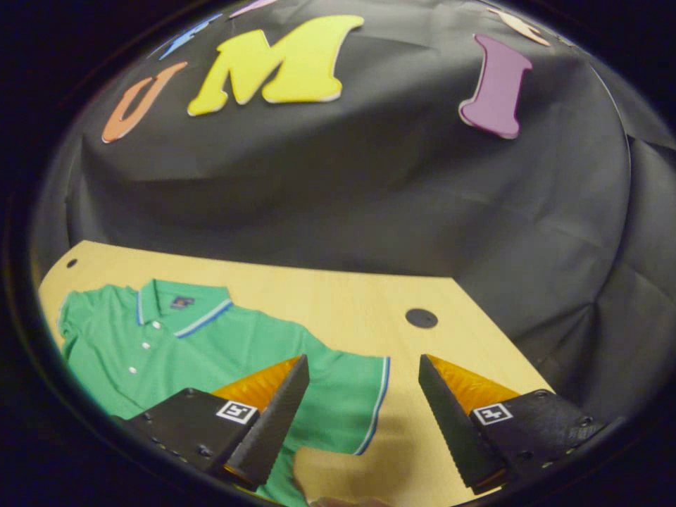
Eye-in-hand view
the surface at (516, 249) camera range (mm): 369
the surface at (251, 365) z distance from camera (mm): 203
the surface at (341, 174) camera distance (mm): 364
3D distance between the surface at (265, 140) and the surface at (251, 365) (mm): 381
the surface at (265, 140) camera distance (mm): 333
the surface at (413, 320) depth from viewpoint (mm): 315
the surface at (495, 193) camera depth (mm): 341
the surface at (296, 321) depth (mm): 296
